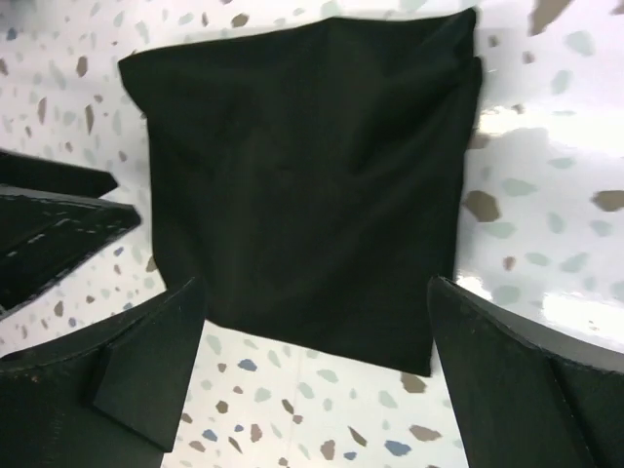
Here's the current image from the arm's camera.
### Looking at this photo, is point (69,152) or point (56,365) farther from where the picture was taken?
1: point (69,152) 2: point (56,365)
1

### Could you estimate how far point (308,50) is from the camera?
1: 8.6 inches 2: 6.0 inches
1

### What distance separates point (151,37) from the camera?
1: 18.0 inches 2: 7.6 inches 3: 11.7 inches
3

